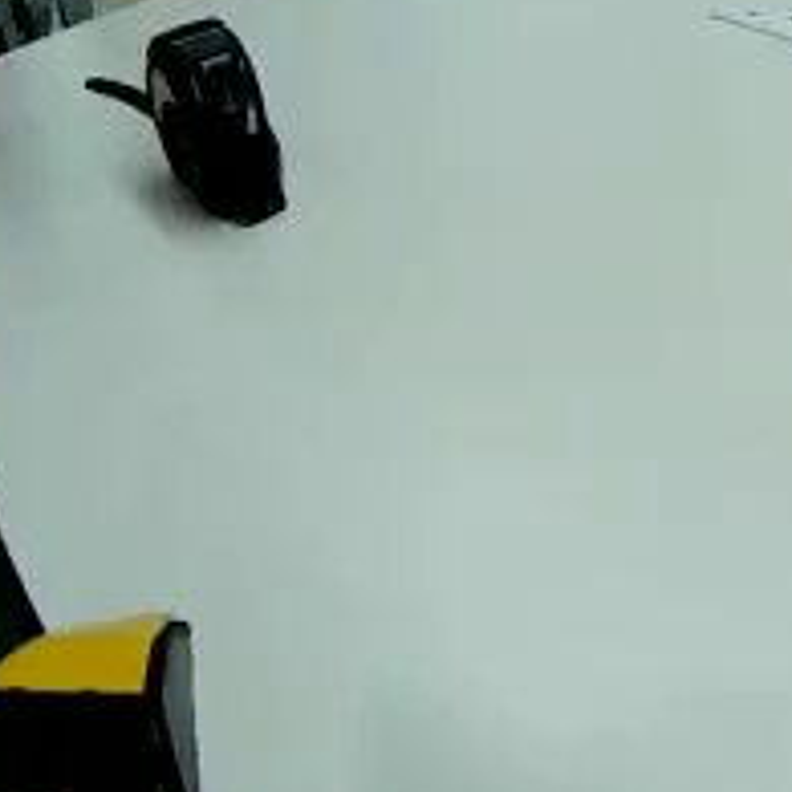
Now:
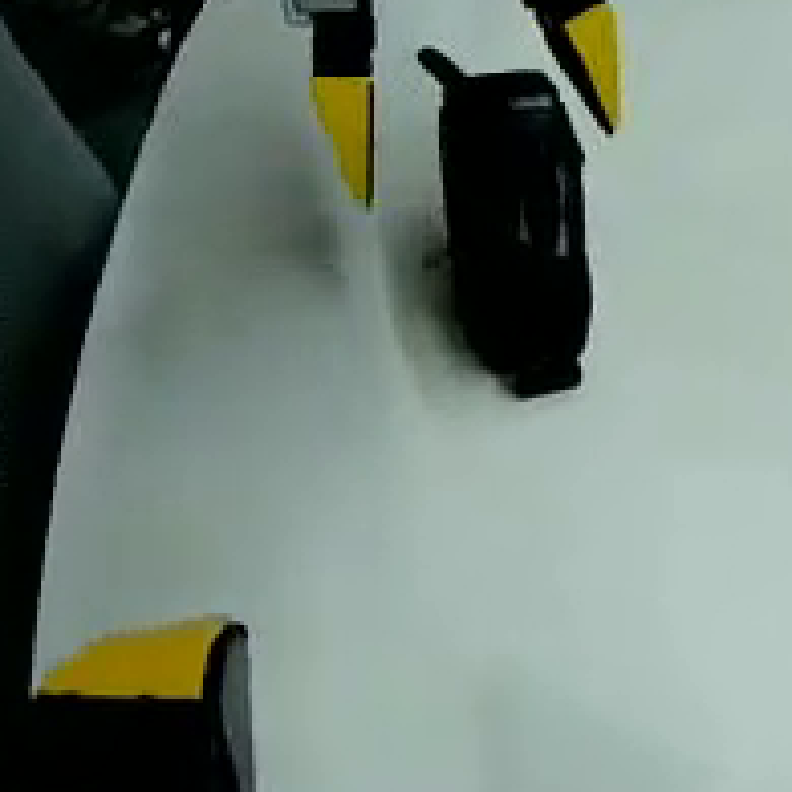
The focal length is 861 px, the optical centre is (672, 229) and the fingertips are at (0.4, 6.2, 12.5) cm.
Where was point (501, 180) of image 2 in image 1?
[204, 76]
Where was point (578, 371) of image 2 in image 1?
[285, 200]
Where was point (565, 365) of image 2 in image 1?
[275, 198]
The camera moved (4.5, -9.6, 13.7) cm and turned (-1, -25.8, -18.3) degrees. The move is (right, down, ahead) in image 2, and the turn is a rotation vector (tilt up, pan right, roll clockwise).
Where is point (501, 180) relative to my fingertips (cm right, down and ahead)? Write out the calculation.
Same point in image 1: (204, 76)
Lens distortion: too large to triangulate
Depth by eye ≈ 27.4 cm
Right of the camera = (x - centre x) · depth / focal length = (501 - 672) · 27.4 / 861 = -5.4 cm
Down from the camera = (y - centre y) · depth / focal length = (180 - 229) · 27.4 / 861 = -1.6 cm
Offset = (right, down, depth) - fingertips = (-5.4, -1.6, 27.4) - (0.4, 6.2, 12.5) = (-5.8, -7.8, 14.9) cm
Between the fingers? no
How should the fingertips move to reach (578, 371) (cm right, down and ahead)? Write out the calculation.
Same point in image 1: (285, 200)
Lens distortion: large, but it has little effect on this depth
With the camera's turn undone = (285, 200) rotated by (1, 25.8, 18.3) degrees = (718, 137)
Shift in y = 137 - 371 = -234 px
Pixels from centre = 137 - 229 = -92 px
Depth = (focal length · move down - pixels from centre · move ahead) / shift = (861 · (-9.6) - (-92) · 13.7) / (-234) = (-8265.6 - (-1260.4)) / (-234) = -7005.2 / (-234) = 29.9 cm
Right of the camera = (x - centre x) · depth / focal length = (578 - 672) · 29.9 / 861 = -3.3 cm
Down from the camera = (y - centre y) · depth / focal length = (371 - 229) · 29.9 / 861 = 4.9 cm
Offset = (right, down, depth) - fingertips = (-3.3, 4.9, 29.9) - (0.4, 6.2, 12.5) = (-3.7, -1.3, 17.4) cm
Between the fingers? no
